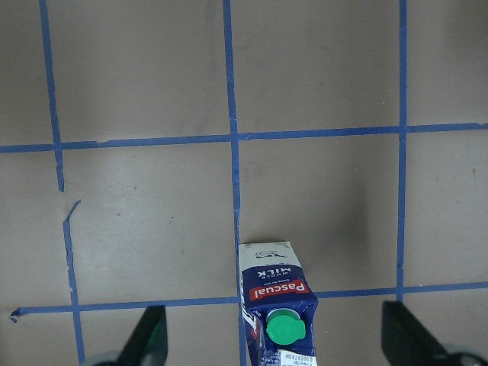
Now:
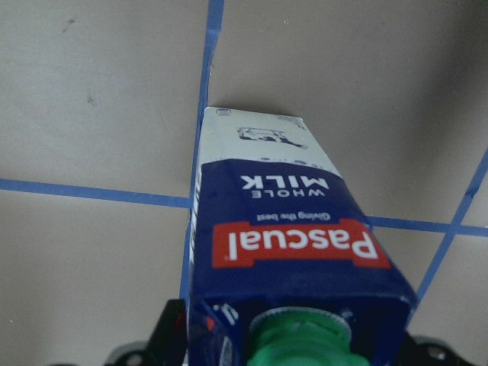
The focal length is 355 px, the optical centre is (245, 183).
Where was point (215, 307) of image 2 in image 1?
[253, 311]
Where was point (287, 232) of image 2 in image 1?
[274, 287]
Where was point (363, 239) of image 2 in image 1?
[300, 285]
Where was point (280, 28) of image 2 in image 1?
[268, 202]
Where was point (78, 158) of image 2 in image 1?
[176, 283]
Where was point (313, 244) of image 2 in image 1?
[283, 289]
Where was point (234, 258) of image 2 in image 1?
[257, 297]
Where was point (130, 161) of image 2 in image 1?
[203, 280]
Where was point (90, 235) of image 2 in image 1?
[184, 330]
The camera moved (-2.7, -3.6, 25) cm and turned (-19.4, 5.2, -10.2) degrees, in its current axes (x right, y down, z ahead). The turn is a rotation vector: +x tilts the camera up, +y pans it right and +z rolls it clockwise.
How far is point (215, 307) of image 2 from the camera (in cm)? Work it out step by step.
In image 1: (253, 311)
Lens distortion: small
With the camera's turn undone = (253, 311) rotated by (19.4, -5.2, 10.2) degrees = (210, 183)
Parallax in y = 183 - 307 = -124 px
Pixels from centre = 183 - 183 = 0 px
Depth = (focal length × move down - pixels from centre × move ahead) / parallax = (355 × (-3.6) - 0 × 25) / (-124) = (-1278 - 0) / (-124) = -1278 / (-124) = 10.3 cm
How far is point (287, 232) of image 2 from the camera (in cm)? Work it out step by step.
In image 1: (274, 287)
Lens distortion: small
With the camera's turn undone = (274, 287) rotated by (19.4, -5.2, 10.2) degrees = (233, 165)
Parallax in y = 165 - 232 = -67 px
Pixels from centre = 165 - 183 = -18 px
Depth = (focal length × move down - pixels from centre × move ahead) / parallax = (355 × (-3.6) - (-18) × 25) / (-67) = (-1278 - (-450)) / (-67) = -828 / (-67) = 12.4 cm
